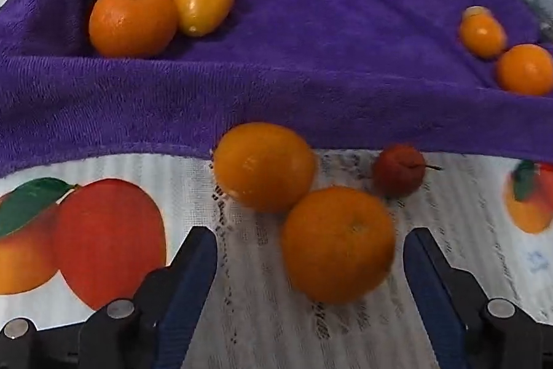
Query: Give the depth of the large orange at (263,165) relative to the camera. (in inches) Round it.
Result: 5 inches
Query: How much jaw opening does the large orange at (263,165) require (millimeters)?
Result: 34 millimeters
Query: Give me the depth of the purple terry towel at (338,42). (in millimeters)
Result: 208 millimeters
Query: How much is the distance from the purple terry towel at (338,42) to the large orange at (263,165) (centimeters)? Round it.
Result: 11 centimeters
